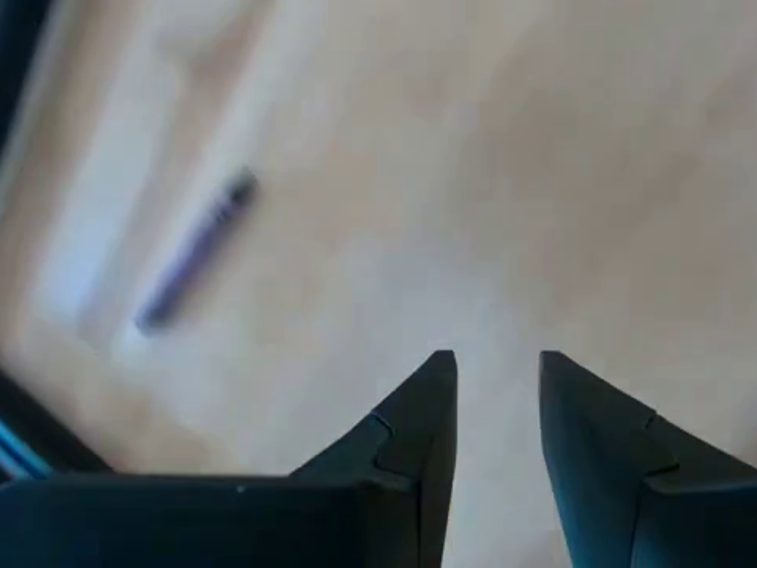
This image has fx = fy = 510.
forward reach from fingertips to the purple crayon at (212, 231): 12cm
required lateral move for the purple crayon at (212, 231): left
